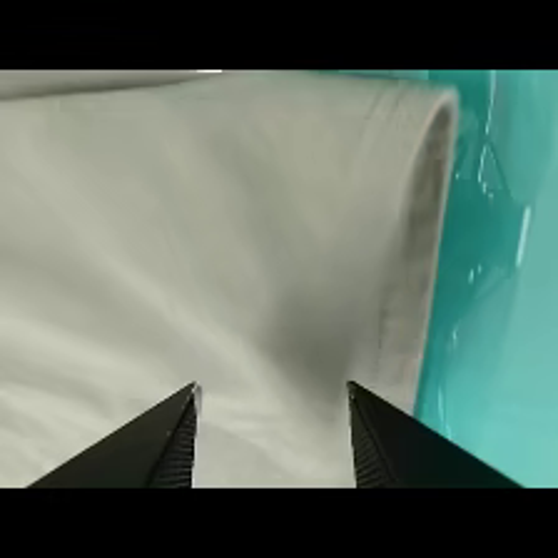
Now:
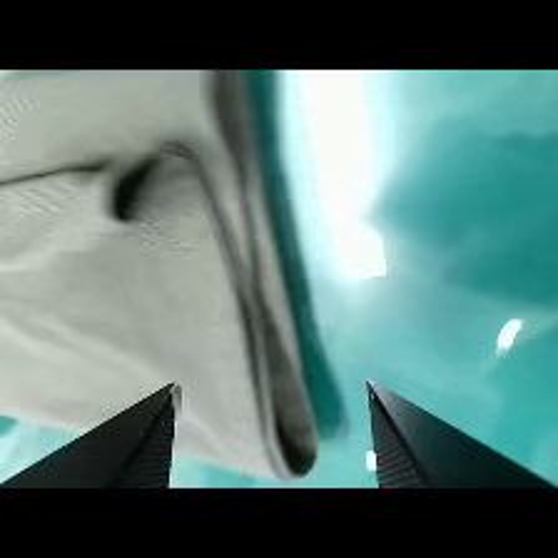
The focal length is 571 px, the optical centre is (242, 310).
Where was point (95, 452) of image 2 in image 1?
on the gripper
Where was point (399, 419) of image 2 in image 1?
on the gripper
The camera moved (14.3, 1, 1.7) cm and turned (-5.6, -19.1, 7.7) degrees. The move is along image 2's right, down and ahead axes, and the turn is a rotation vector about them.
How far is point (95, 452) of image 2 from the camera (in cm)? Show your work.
Same point in image 1: it moves with the camera, so can't triangulate
Depth ≈ 14.4 cm
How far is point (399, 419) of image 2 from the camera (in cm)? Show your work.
Same point in image 1: it moves with the camera, so can't triangulate
Depth ≈ 16.2 cm
